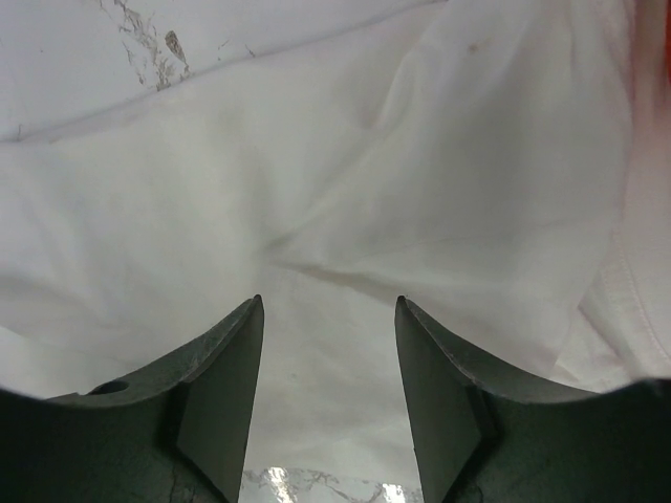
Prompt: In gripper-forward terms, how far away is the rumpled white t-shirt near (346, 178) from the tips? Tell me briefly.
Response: The rumpled white t-shirt near (346, 178) is 6.3 centimetres ahead.

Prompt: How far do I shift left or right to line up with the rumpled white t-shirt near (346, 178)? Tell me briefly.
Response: Roughly 0.8 centimetres to the right.

